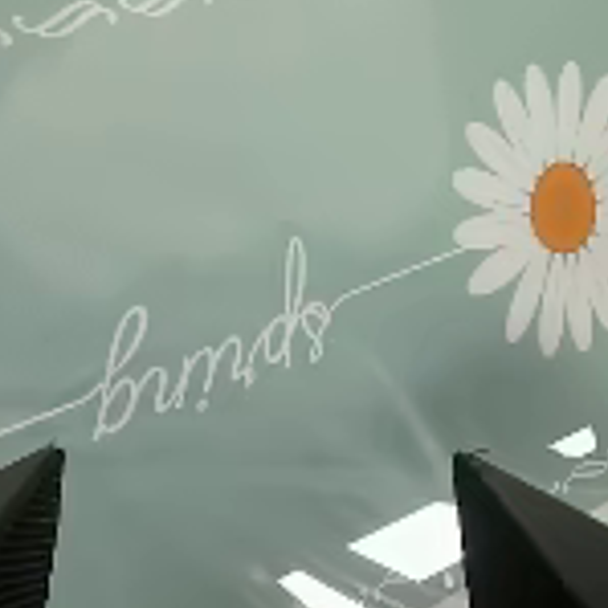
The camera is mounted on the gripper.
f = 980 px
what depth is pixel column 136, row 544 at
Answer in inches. Pixel column 136, row 544 has a depth from the camera of 12.7 in.
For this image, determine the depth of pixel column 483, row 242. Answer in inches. From the viewpoint of this photo, pixel column 483, row 242 is 15.7 in away.
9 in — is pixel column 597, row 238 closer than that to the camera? no
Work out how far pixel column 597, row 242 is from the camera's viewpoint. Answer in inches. Seen from the camera, pixel column 597, row 242 lies at a depth of 17.1 in.
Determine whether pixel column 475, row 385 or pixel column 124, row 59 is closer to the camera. Between pixel column 124, row 59 and pixel column 475, row 385, the nearer to the camera turns out to be pixel column 124, row 59.
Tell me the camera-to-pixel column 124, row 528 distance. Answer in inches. The distance from the camera to pixel column 124, row 528 is 12.6 in.
